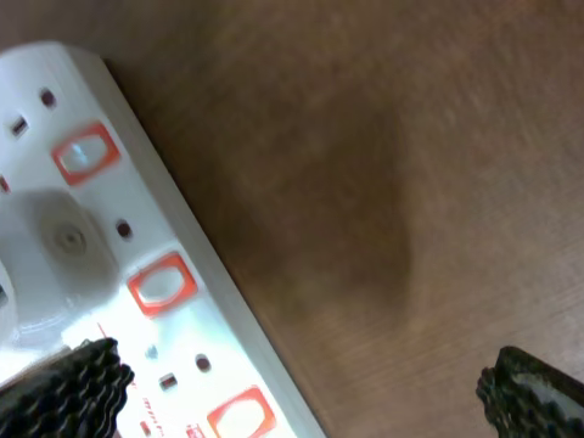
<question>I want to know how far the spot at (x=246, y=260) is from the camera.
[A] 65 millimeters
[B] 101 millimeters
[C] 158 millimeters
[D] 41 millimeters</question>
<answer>C</answer>
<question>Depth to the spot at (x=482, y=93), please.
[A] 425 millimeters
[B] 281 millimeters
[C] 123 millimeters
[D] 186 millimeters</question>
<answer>C</answer>
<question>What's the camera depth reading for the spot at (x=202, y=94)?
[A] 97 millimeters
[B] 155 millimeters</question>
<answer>B</answer>
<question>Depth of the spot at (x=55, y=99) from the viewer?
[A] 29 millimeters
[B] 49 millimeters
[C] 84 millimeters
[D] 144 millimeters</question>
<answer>D</answer>
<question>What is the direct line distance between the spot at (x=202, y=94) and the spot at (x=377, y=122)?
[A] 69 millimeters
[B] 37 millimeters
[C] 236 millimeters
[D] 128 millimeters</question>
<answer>A</answer>
